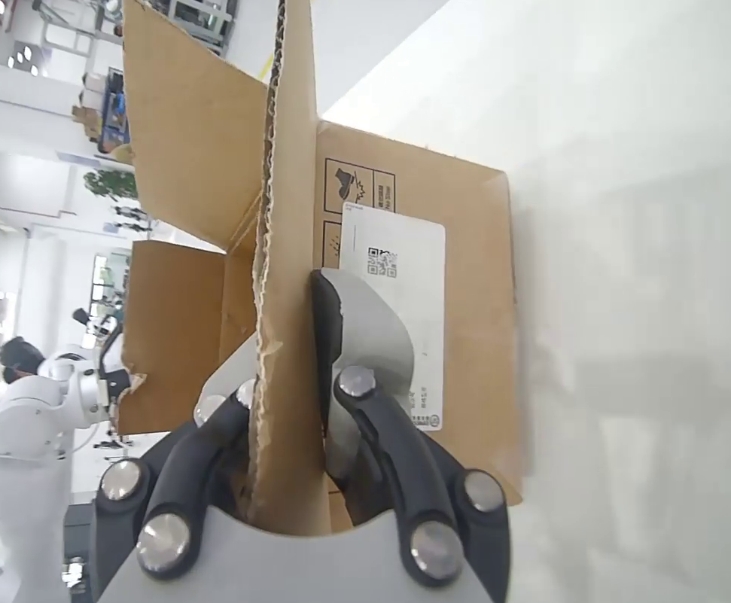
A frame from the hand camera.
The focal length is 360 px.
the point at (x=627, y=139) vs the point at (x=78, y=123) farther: point at (x=78, y=123)
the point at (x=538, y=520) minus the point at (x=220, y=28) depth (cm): -374.2
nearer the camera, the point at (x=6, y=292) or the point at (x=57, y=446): point at (x=57, y=446)
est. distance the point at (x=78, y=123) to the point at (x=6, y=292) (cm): 349.6
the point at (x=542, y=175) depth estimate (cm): 28.3
